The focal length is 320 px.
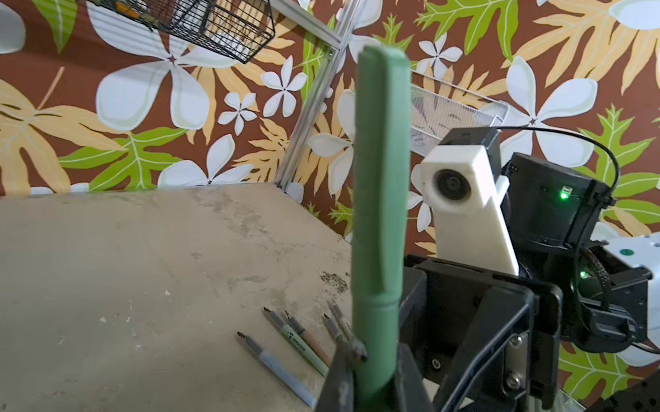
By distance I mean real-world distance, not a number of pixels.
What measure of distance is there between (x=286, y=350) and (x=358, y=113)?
16.55 inches

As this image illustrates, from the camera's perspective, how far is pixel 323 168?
88.8 centimetres

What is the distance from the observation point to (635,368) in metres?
0.536

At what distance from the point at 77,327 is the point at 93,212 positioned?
0.204 metres

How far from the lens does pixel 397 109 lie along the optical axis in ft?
0.216

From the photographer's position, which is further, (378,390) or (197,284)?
(197,284)

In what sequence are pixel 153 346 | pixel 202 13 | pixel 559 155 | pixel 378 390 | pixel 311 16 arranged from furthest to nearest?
pixel 311 16 > pixel 559 155 > pixel 202 13 > pixel 153 346 > pixel 378 390

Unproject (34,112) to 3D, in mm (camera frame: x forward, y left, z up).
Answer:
(474, 386, 118)

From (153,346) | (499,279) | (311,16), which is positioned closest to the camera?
(499,279)

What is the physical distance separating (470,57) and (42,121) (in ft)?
2.393

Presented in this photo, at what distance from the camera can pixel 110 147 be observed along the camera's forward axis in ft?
1.862

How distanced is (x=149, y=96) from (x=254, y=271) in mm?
323

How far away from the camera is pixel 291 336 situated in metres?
0.450

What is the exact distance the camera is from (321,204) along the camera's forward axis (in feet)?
2.962

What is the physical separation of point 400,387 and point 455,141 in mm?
133

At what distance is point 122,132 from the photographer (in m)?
0.570

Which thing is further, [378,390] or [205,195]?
[205,195]

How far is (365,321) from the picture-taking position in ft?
0.252

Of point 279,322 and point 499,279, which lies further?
point 279,322

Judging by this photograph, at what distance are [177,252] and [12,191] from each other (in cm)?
23.2

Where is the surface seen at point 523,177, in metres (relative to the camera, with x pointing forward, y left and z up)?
(0.223, -0.145, 0.020)

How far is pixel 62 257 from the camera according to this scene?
428 millimetres

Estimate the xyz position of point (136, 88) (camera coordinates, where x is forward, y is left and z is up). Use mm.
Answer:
(545, 303, 178)
